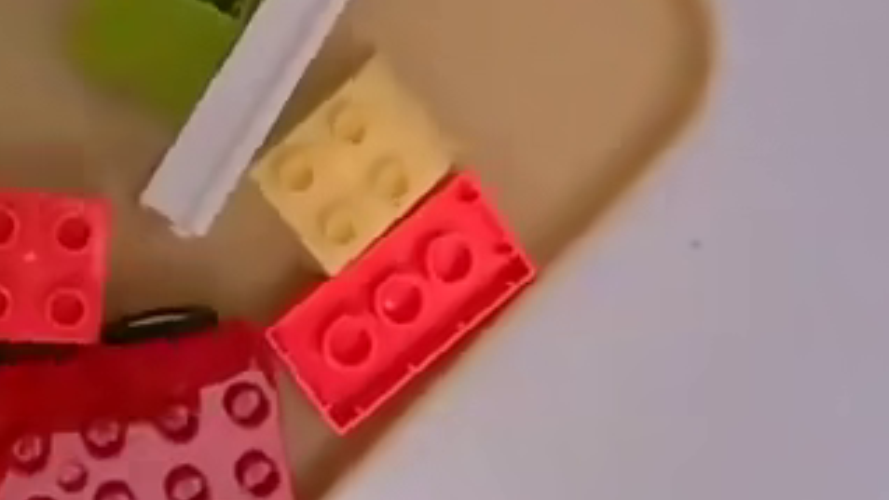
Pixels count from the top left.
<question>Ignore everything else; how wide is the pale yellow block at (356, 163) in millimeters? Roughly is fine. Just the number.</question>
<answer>32</answer>
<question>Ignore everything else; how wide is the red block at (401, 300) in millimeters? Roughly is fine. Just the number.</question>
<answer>32</answer>
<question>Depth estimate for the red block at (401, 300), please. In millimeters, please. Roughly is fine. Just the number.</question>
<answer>263</answer>
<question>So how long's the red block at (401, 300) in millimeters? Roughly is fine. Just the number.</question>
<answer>65</answer>
